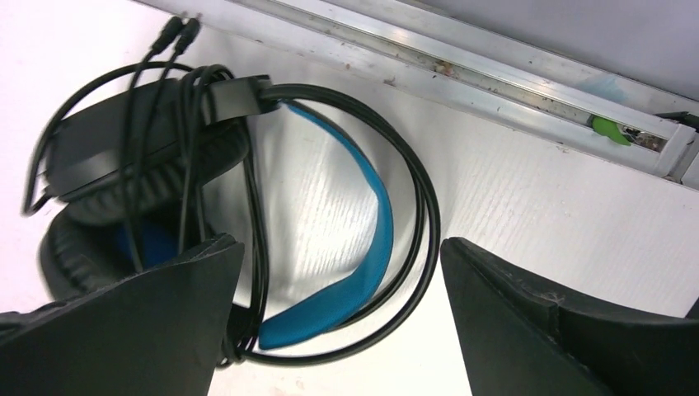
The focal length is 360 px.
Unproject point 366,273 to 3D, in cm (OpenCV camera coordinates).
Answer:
(1.2, 4.8, 22.5)

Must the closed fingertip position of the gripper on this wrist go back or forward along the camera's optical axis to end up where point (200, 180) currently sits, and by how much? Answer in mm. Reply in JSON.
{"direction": "forward", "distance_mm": 29}

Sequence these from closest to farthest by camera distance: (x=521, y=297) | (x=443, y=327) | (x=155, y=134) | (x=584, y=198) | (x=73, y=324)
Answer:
1. (x=73, y=324)
2. (x=521, y=297)
3. (x=155, y=134)
4. (x=584, y=198)
5. (x=443, y=327)

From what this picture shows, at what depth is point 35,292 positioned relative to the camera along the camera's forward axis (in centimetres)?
31.6

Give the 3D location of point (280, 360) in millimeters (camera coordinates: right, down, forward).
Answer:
(-44, 107, 235)

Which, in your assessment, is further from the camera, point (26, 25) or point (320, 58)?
point (26, 25)

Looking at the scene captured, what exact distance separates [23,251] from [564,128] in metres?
0.436

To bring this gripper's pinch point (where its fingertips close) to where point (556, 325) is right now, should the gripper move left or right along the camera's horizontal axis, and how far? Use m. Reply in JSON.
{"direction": "right", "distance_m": 0.044}

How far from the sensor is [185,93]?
0.172 metres

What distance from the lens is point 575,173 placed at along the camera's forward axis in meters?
0.215

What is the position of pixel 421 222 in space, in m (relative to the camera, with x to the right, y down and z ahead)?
(0.049, 0.016, 0.235)

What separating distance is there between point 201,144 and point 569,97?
0.217 metres

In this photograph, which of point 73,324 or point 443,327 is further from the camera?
point 443,327

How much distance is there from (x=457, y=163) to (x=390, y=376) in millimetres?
167

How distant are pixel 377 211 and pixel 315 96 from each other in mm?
86

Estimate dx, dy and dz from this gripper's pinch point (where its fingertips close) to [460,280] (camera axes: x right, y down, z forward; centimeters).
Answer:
(4.2, 1.0, -2.6)

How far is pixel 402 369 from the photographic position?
267 millimetres

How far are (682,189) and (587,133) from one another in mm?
60

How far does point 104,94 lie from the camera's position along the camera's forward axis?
0.259 meters

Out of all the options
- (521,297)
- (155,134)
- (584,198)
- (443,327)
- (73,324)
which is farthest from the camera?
(443,327)

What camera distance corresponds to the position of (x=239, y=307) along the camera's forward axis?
0.805 feet

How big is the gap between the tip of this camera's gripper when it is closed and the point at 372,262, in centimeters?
7.8

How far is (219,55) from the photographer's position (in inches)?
9.35

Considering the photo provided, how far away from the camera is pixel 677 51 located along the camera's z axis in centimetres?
21.9

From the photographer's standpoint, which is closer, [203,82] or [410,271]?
[203,82]

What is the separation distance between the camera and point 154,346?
0.082 meters

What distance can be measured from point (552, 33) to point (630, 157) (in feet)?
0.303
